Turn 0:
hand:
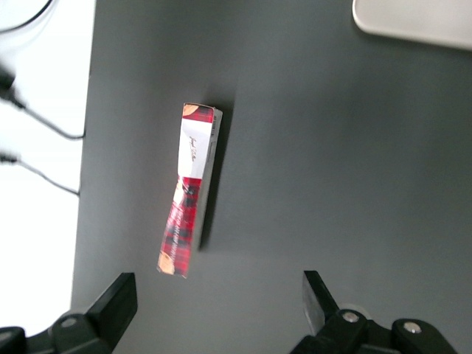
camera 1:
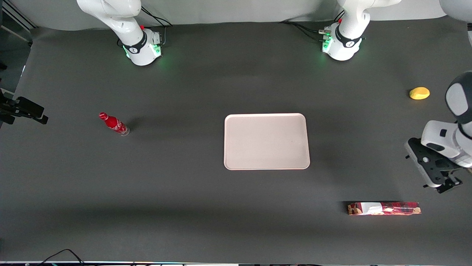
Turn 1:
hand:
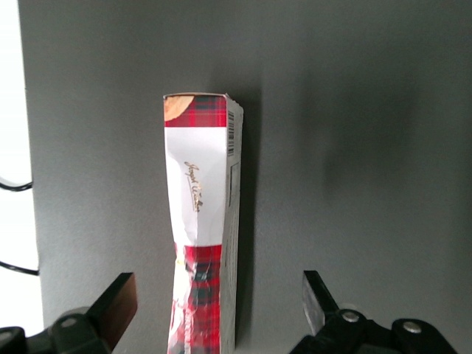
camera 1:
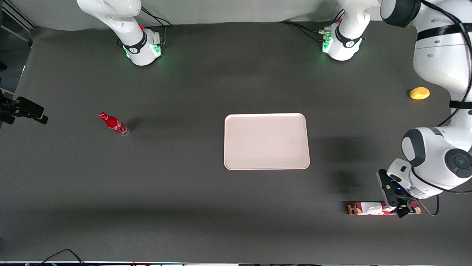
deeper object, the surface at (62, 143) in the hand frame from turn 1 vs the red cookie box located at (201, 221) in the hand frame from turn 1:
surface at (62, 143) in the hand frame from turn 1
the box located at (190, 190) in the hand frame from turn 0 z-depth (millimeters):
368
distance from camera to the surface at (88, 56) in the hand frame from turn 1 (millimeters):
266
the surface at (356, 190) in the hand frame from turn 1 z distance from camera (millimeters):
238
